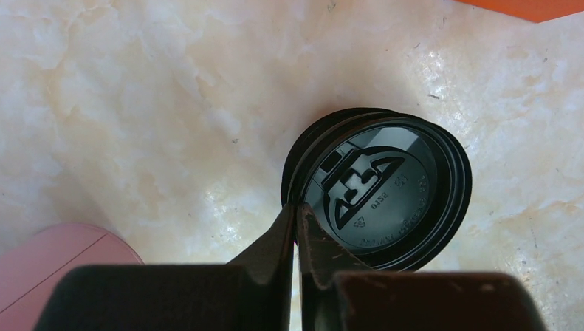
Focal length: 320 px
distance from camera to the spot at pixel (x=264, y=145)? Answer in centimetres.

The spot at pixel (x=264, y=145) sits about 21.1 cm away.

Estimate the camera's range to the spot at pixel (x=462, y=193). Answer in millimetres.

Roughly 168 mm from the viewpoint.

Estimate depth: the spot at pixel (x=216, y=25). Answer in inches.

Close to 7.6 in.

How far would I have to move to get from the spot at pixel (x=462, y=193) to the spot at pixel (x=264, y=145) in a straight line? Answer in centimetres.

The distance is about 12.0 cm.

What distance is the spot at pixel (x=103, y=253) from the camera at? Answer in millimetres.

216 mm, roughly.

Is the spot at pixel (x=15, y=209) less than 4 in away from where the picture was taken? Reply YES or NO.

NO

